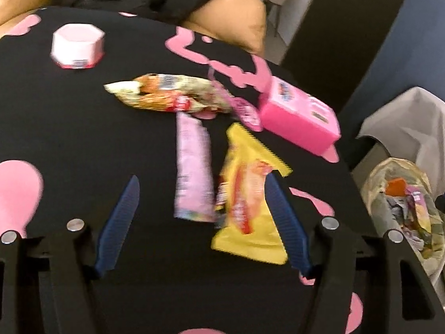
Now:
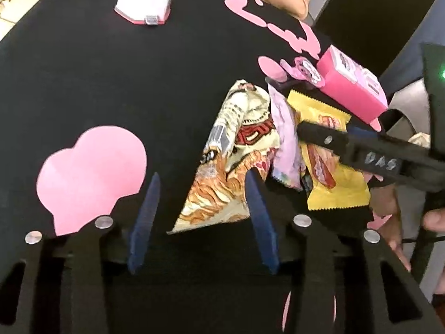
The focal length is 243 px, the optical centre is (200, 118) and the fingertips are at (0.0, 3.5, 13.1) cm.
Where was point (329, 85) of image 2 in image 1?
[264, 118]
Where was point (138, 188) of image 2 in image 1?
[30, 215]
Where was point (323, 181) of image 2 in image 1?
[240, 223]
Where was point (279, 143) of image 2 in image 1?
[184, 180]
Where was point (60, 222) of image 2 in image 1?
out of view
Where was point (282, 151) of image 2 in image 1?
[187, 188]
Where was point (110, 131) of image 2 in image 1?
[15, 165]
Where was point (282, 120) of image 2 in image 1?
[190, 153]
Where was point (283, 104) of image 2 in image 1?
[195, 135]
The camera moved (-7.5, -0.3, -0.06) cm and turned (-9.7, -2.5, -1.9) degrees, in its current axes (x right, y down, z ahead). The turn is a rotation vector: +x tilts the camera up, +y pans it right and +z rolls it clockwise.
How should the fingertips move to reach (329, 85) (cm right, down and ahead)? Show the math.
Match in image 1: (264, 118)
Lens distortion: too large to triangulate
Estimated depth ~ 29.2 cm
Right of the camera ~ 17.3 cm
Down from the camera ~ -4.4 cm
From the fingertips = (right, down, depth) - fingertips = (17.3, -4.4, 29.2) - (0.0, 3.5, 13.1) = (17.3, -7.9, 16.1) cm
Between the fingers? no
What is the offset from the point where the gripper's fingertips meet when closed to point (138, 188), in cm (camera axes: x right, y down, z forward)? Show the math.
Match in image 1: (30, 215)
Lens distortion: too large to triangulate
Estimated depth ~ 14.2 cm
Right of the camera ~ -3.8 cm
Down from the camera ~ 4.3 cm
From the fingertips = (right, down, depth) - fingertips = (-3.8, 4.3, 14.2) - (0.0, 3.5, 13.1) = (-3.8, 0.8, 1.1) cm
Between the fingers? maybe
